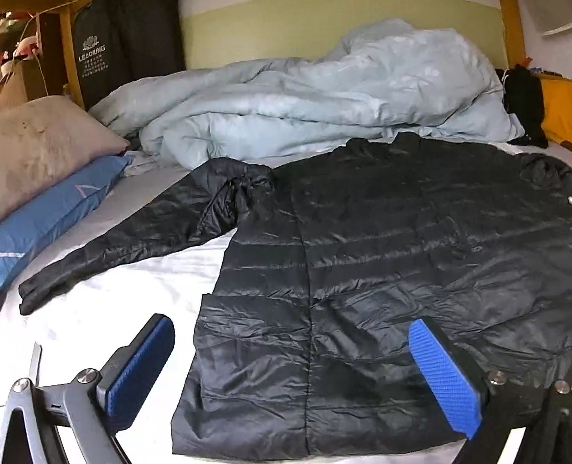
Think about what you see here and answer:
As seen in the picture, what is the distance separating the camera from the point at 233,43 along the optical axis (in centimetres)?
85.7

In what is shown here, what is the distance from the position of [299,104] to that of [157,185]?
0.40 metres

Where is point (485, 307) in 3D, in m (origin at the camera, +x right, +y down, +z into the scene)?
(0.136, 0.052, 0.149)

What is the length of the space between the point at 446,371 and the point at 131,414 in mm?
102

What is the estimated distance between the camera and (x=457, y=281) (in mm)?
210

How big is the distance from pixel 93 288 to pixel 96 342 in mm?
107

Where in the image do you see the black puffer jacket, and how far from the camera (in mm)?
(403, 277), 229 mm

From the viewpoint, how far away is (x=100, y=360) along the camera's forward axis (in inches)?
7.95

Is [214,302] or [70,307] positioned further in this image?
[70,307]

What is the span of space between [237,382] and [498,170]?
0.51m

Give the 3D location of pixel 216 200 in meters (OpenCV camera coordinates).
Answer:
(-0.103, -0.046, 0.399)

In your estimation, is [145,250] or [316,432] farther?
[145,250]

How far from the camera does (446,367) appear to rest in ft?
0.24

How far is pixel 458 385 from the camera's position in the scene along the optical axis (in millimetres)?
62

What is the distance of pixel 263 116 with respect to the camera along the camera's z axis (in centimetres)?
62.6

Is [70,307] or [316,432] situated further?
[70,307]

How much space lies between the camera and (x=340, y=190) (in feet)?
1.32

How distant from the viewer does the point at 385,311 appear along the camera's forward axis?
7.43 inches
